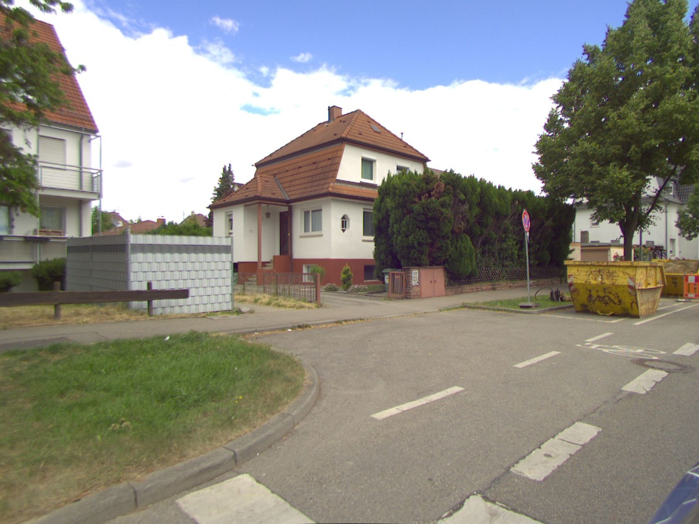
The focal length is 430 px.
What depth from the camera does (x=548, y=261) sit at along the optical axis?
22.5 m

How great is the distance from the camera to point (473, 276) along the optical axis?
1826cm

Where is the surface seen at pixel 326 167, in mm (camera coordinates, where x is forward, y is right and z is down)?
(21119, -1117, -4451)

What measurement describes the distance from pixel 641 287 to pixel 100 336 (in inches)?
491

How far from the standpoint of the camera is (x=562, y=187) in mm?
21628

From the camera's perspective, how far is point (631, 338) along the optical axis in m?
8.24

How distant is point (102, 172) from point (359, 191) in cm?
1121

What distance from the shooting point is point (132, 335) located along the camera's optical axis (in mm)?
6889

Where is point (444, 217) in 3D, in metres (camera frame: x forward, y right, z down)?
(15.10, 3.30, -1.49)

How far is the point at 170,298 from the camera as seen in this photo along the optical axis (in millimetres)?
10068

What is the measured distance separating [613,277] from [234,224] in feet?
57.6

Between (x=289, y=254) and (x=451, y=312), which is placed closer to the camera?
(x=451, y=312)

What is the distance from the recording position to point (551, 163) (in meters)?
21.6

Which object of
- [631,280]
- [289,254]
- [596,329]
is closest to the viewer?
[596,329]

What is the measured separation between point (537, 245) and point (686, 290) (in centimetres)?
636

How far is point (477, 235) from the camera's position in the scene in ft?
58.4

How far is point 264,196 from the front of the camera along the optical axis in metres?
21.2

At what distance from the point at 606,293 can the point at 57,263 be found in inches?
701

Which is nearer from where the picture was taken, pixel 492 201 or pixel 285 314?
pixel 285 314

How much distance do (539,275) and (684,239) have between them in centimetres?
3596

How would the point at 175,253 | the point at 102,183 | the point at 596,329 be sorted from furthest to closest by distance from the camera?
the point at 102,183 → the point at 175,253 → the point at 596,329

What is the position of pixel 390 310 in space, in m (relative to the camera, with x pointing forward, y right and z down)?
(11.92, 1.13, 1.27)

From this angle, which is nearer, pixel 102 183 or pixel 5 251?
pixel 5 251
